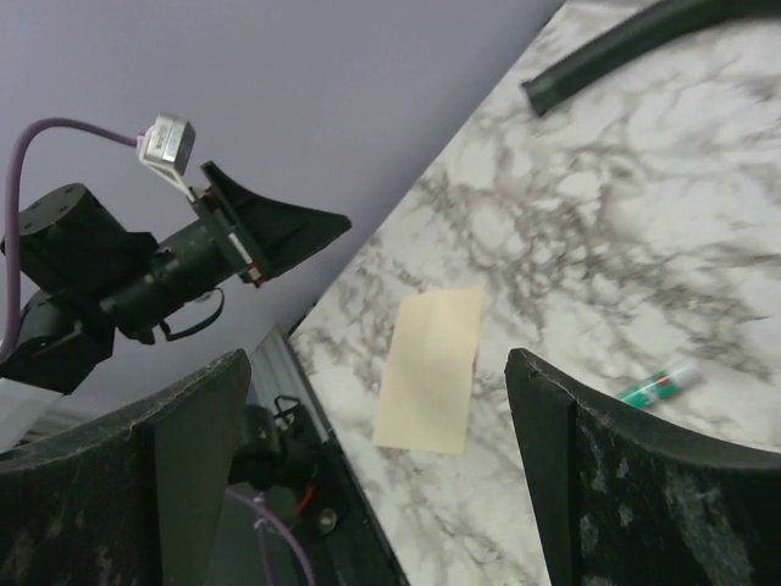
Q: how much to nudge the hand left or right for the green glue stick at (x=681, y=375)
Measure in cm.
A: Right 25.4 centimeters.
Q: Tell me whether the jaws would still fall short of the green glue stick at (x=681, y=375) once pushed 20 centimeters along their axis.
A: No.
